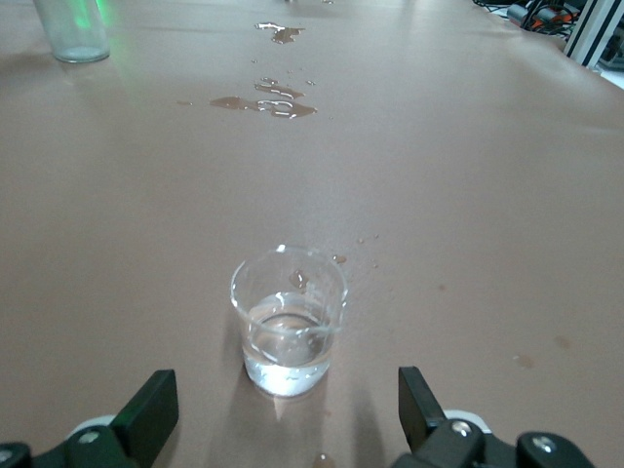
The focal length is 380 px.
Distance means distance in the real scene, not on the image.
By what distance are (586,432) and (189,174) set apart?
322 millimetres

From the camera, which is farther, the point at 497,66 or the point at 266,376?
the point at 497,66

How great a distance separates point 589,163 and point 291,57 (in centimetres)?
43.2

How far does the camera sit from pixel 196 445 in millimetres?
171

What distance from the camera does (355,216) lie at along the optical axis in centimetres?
29.9

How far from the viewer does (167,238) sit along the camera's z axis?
26.9 centimetres

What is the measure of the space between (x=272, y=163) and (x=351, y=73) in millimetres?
274

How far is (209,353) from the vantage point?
0.672 ft

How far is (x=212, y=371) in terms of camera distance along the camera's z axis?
7.75 inches

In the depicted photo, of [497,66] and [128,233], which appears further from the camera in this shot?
[497,66]

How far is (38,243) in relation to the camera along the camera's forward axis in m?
0.258

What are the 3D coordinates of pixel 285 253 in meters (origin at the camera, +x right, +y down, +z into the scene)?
(-0.020, 0.012, 0.265)

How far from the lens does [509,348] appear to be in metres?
0.217

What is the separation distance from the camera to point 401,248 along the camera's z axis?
10.81 inches

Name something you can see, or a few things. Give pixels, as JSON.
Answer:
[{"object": "small clear glass beaker", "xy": [289, 320]}]

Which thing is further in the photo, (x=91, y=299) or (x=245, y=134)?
(x=245, y=134)

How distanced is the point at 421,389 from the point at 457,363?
93mm

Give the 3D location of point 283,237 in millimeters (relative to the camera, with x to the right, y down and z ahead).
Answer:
(-23, 1, 277)
